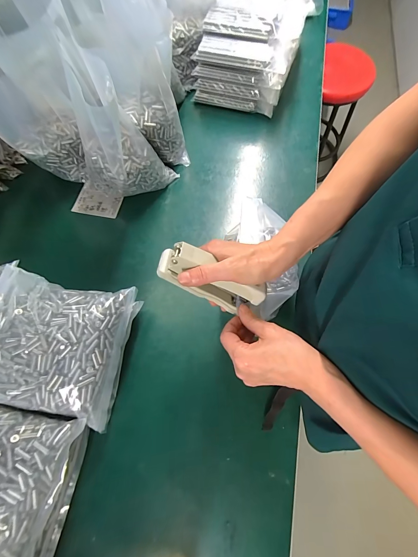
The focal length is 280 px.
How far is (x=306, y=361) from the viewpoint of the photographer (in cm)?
26.0

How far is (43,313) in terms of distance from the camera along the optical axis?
0.378 metres

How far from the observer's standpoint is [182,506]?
1.176 feet

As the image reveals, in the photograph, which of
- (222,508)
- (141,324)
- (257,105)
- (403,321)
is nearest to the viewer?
(403,321)

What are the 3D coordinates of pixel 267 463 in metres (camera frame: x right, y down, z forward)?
(0.081, 0.255, 0.372)

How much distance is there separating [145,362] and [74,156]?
1.295ft

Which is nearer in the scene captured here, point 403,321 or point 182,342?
point 403,321

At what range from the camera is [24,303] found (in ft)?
1.302

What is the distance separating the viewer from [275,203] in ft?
1.772

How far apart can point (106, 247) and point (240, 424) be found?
1.226ft

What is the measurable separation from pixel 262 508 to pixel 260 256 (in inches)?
13.03

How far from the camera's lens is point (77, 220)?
0.551 m

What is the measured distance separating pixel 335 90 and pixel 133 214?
1.057 metres

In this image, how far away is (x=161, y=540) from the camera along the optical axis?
350 mm

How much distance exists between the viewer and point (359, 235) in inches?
8.71

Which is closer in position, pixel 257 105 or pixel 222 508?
pixel 222 508

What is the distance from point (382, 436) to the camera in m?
0.226

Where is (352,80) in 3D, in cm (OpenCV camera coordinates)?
(56.0, -77.3, 107.5)

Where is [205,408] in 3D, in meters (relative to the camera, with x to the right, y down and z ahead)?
(-0.004, 0.193, 0.406)

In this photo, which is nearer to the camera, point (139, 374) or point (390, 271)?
point (390, 271)

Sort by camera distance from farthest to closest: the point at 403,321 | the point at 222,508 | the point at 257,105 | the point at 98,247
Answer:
1. the point at 257,105
2. the point at 98,247
3. the point at 222,508
4. the point at 403,321

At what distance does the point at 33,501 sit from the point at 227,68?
766 millimetres

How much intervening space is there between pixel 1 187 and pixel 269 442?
675 mm
